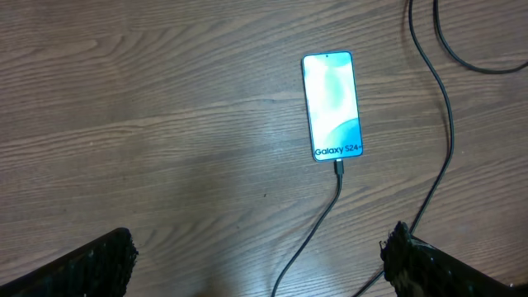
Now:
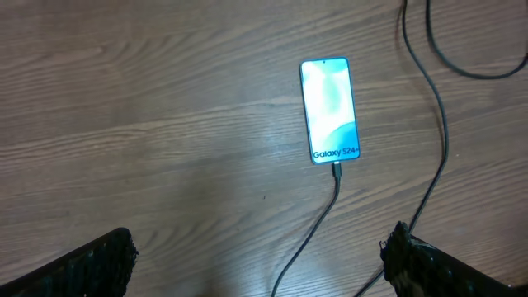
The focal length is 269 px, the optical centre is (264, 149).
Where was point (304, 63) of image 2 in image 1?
[306, 58]
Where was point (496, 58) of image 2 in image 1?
[505, 52]
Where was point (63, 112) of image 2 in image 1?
[58, 108]
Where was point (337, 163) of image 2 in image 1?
[339, 161]
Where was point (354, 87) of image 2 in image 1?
[357, 81]
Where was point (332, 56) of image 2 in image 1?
[335, 50]
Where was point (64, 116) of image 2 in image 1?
[59, 112]
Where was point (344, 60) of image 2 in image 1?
[347, 54]
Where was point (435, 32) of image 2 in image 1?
[442, 24]
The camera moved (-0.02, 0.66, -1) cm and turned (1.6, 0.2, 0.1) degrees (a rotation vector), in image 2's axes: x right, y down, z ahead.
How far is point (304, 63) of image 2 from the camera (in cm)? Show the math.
In image 1: (306, 58)
Lens distortion: small
Corrected for the turn = (306, 58) rotated by (-1.6, -0.2, -0.1) degrees = (305, 66)
Parallax in y = 66 − 63 = 3 px, too small to triangulate
Estimated depth ≈ 40.8 cm
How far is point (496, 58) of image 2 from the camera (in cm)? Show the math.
In image 1: (505, 52)
Lens distortion: small
Corrected for the turn = (505, 52) rotated by (-1.6, -0.2, -0.1) degrees = (501, 60)
Parallax in x = 501 − 496 = 5 px, too small to triangulate
Estimated depth ≈ 43.9 cm
